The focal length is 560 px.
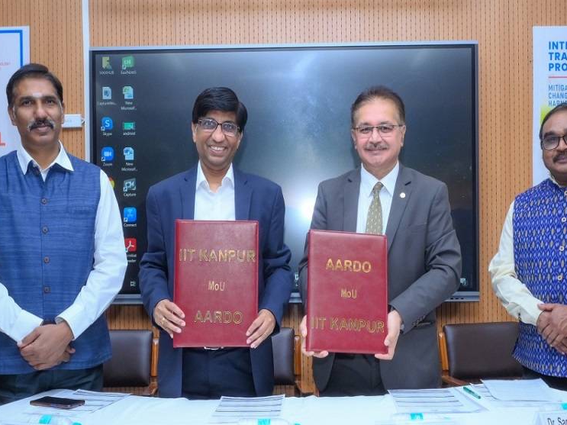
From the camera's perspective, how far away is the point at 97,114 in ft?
10.6

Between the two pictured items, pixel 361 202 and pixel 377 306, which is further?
pixel 361 202

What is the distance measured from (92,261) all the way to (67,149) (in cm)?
160

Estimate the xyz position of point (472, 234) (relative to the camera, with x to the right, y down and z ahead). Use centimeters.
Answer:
(106, 12, 313)

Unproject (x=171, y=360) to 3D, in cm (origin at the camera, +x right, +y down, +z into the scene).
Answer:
(-40, 53, 201)

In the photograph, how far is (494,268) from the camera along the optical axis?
2.15 m

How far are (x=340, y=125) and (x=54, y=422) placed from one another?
7.56ft

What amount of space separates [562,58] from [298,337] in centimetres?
221

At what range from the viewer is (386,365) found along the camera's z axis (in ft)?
6.19

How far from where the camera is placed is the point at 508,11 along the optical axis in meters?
3.28

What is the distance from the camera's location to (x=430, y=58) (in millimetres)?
3156

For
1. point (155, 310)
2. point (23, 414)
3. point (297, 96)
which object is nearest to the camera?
point (23, 414)

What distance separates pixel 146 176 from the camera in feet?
10.5

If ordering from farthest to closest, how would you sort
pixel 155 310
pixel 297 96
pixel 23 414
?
pixel 297 96
pixel 155 310
pixel 23 414

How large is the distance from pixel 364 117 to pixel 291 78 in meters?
1.28

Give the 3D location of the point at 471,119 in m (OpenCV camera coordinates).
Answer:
(1.05, -0.52, 3.14)

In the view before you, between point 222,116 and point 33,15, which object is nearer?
point 222,116

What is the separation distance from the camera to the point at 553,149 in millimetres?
2034

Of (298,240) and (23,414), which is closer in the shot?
(23,414)

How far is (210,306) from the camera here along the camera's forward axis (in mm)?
1760

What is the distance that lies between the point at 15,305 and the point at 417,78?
7.70ft

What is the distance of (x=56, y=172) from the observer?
1961mm

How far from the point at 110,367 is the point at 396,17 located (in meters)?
2.51
